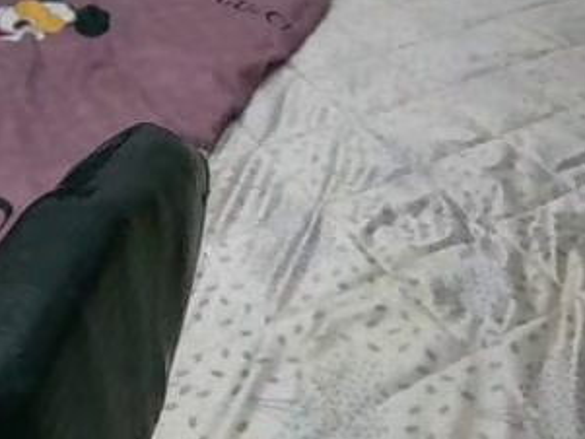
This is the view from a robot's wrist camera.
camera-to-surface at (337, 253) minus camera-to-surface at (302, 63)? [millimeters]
-210 mm.
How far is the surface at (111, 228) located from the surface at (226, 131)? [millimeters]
646 mm.
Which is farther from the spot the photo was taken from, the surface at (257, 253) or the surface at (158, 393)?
The surface at (257, 253).
